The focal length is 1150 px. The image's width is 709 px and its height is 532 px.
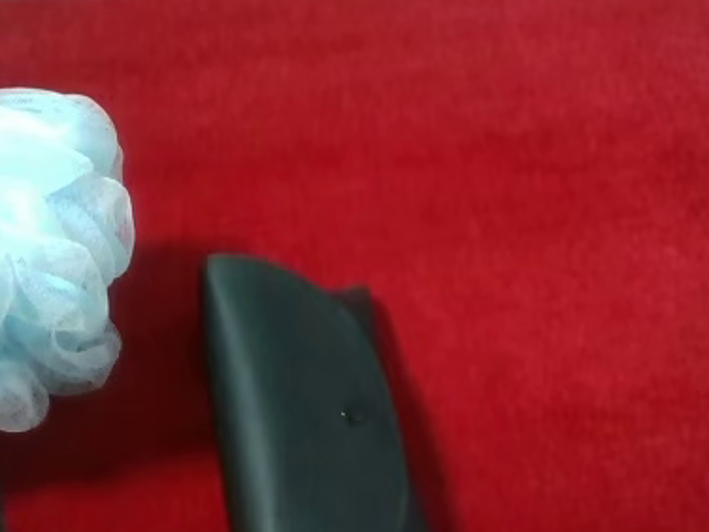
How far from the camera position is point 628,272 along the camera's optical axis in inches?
19.71

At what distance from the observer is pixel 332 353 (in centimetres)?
43.2

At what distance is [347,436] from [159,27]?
305 mm

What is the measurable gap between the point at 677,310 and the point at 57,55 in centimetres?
34.3

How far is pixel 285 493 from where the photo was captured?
0.388 m

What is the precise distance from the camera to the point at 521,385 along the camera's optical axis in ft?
1.514

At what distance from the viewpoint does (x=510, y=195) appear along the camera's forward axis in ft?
1.752

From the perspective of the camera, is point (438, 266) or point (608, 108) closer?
point (438, 266)

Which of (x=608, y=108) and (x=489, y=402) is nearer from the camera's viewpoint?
(x=489, y=402)

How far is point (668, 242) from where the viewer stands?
1.680 ft

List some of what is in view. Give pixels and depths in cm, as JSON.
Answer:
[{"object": "case", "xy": [323, 466], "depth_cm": 39.7}]

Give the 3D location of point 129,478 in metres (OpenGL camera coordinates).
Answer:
(-0.085, -0.080, -0.439)

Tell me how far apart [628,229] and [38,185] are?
0.848ft

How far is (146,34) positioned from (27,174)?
220 millimetres

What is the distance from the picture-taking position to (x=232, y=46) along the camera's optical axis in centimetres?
61.1

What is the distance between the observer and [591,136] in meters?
0.560

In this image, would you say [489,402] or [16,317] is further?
[489,402]

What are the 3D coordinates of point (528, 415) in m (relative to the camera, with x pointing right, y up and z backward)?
(0.069, -0.059, -0.452)
